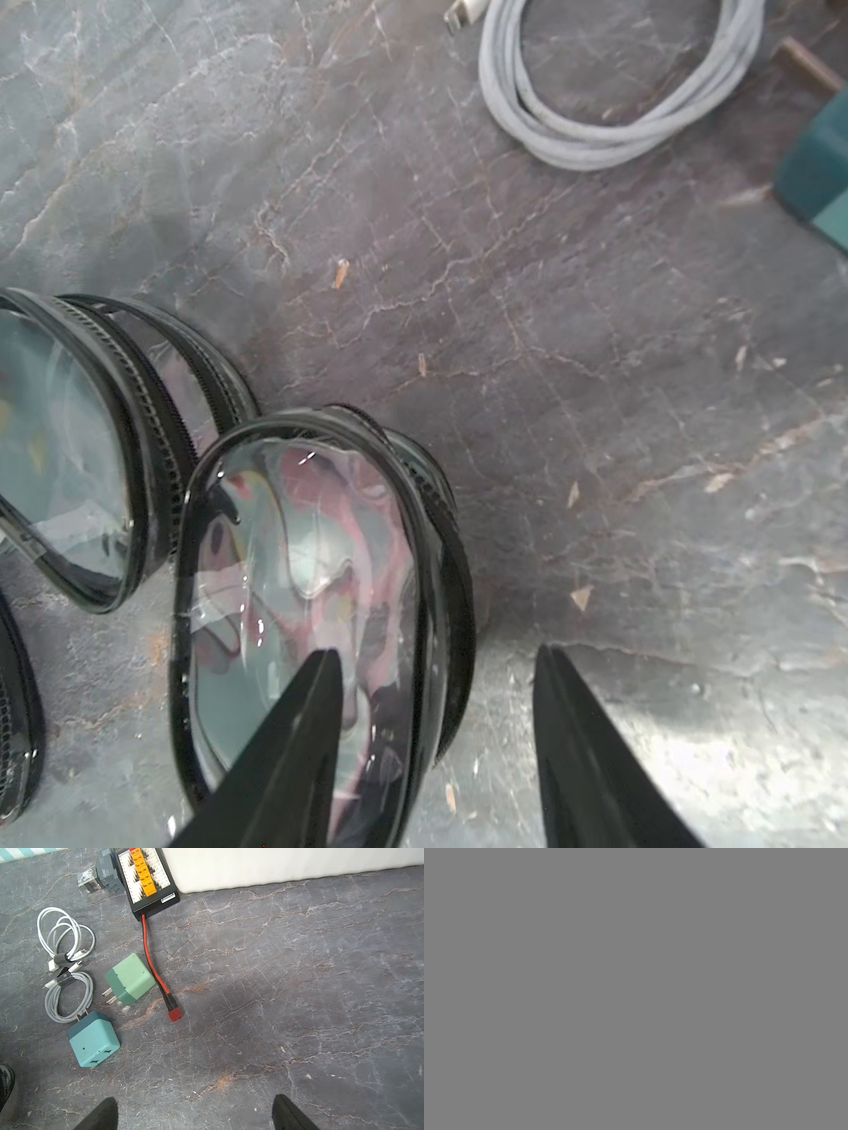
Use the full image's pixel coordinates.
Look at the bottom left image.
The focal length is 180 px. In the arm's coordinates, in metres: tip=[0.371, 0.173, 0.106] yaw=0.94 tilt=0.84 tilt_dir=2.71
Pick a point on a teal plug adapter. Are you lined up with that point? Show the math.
Teal plug adapter: at (93, 1043)
Spot straight below the gripper: (214, 1097)
Gap right in the picture ≈ -0.124 m
Gap up in the picture ≈ 0.049 m
Picture right, in the arm's axes = (cos(yaw), sin(yaw)) = (cos(0.94), sin(0.94)) = (0.590, 0.808)
Picture up, in the arm's axes = (-sin(yaw), cos(yaw)) = (-0.808, 0.590)
Move = gap right × picture right + gap up × picture up = -0.124 × (0.590, 0.808) + 0.049 × (-0.808, 0.590) = (-0.113, -0.071) m
Target = tip + move = (0.371, 0.173) + (-0.113, -0.071) = (0.258, 0.102) m
Distance to move = √((-0.113)² + (-0.071)²) = 0.133 m
Lined up (within 0.02 m)? 0.133 ≥ 0.02, so no
